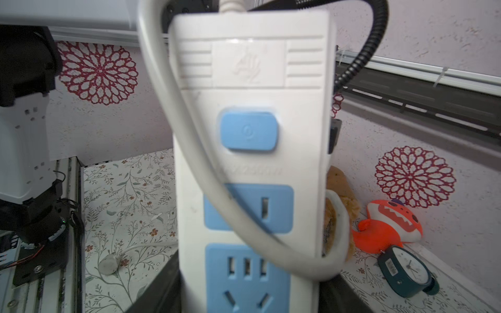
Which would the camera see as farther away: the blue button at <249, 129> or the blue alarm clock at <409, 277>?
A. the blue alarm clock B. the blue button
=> A.
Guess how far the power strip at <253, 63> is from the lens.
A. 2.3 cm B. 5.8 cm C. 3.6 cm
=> B.
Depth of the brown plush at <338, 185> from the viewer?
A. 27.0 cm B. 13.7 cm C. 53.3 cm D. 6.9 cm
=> C.
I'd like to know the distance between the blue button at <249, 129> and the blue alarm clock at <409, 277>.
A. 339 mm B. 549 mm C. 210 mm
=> B.
